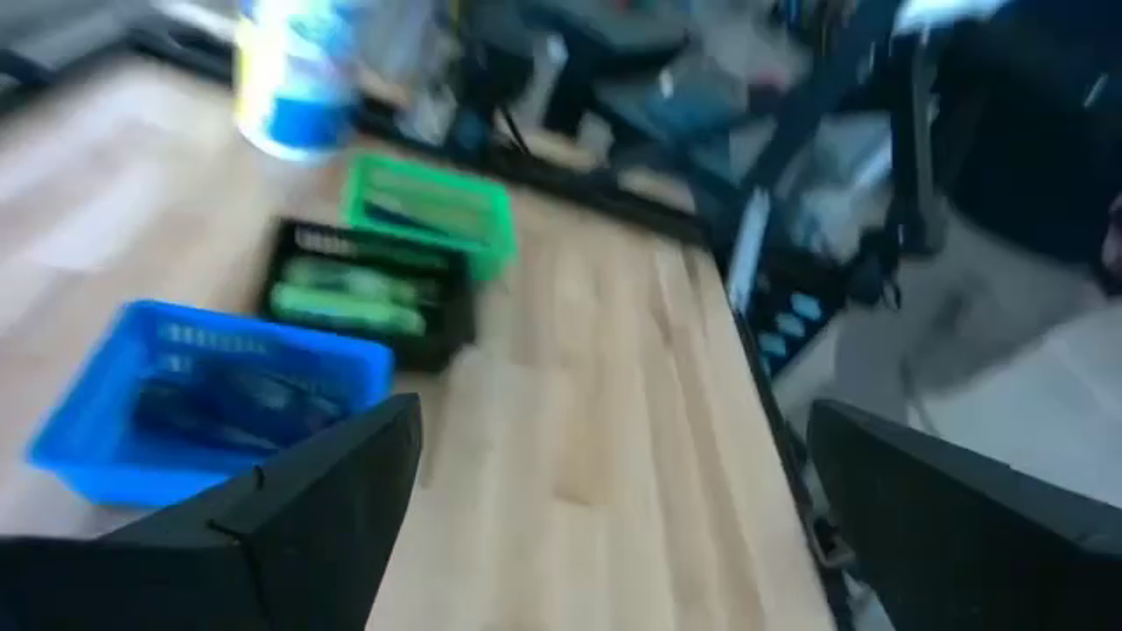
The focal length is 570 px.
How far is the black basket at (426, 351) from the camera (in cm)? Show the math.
Actual span: about 16.1 cm
Edges: (267, 272), (474, 321)
Span in pixels = sqrt((474 - 267)^2 + (321 - 272)^2) = 213 px
Distance from the camera = focal length * actual span / span in pixels = 570 * 16.1 / 213 = 43.1 cm
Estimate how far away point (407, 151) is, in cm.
72.6
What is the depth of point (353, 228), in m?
0.461
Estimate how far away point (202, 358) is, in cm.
36.4
